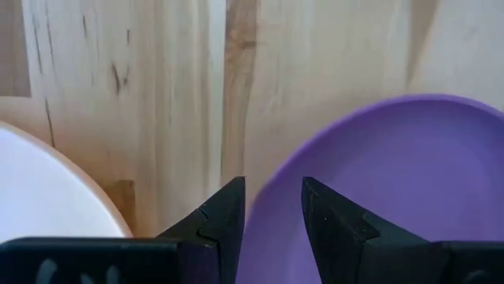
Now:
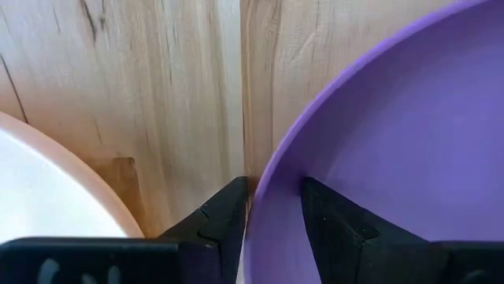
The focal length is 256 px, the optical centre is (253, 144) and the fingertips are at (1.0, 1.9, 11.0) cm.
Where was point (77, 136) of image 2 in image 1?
[92, 162]
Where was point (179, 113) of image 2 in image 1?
[174, 147]
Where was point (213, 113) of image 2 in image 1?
[200, 147]
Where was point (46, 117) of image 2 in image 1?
[70, 147]
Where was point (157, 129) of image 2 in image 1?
[155, 158]
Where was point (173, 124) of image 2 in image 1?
[168, 154]
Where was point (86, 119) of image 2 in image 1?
[101, 149]
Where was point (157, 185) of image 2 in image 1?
[149, 204]
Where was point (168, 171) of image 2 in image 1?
[160, 192]
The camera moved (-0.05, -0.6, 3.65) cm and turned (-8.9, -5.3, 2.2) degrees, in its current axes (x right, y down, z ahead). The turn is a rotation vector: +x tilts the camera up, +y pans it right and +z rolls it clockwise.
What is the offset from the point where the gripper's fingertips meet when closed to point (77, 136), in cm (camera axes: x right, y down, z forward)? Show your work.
In image 1: (92, 162)
Lens distortion: small
Without the rotation = (92, 162) rotated by (8.9, 5.3, -2.2) degrees = (123, 128)
Shift in x = 123 - 77 = 46 px
Pixels from centre = 123 - 253 = -130 px
Depth = (focal length · move right - pixels from centre · move ahead) / shift = (256 · (-0.05) - (-130) · 3.65) / 46 = (-12.8 - (-474.5)) / 46 = 461.7 / 46 = 10.0 cm
Right of the camera = (x - centre x) · depth / focal length = (77 - 253) · 10.0 / 256 = -6.9 cm
Down from the camera = (y - centre y) · depth / focal length = (136 - 144) · 10.0 / 256 = -0.3 cm
From the fingertips = (right, down, depth) - fingertips = (-6.9, -0.3, 10.0) - (1.0, 1.9, 11.0) = (-7.9, -2.2, -1.0) cm
If I closed now, would that point be between the fingertips? no
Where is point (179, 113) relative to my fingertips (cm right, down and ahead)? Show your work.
In image 1: (174, 147)
Lens distortion: small
Without the rotation = (174, 147) rotated by (8.9, 5.3, -2.2) degrees = (198, 110)
Shift in x = 198 - 179 = 19 px
Pixels from centre = 198 - 253 = -55 px
Depth = (focal length · move right - pixels from centre · move ahead) / shift = (256 · (-0.05) - (-55) · 3.65) / 19 = (-12.8 - (-200.75)) / 19 = 187.95 / 19 = 9.9 cm
Right of the camera = (x - centre x) · depth / focal length = (179 - 253) · 9.9 / 256 = -2.9 cm
Down from the camera = (y - centre y) · depth / focal length = (113 - 144) · 9.9 / 256 = -1.2 cm
From the fingertips = (right, down, depth) - fingertips = (-2.9, -1.2, 9.9) - (1.0, 1.9, 11.0) = (-3.9, -3.1, -1.1) cm
If I closed now, would that point be between the fingertips? no
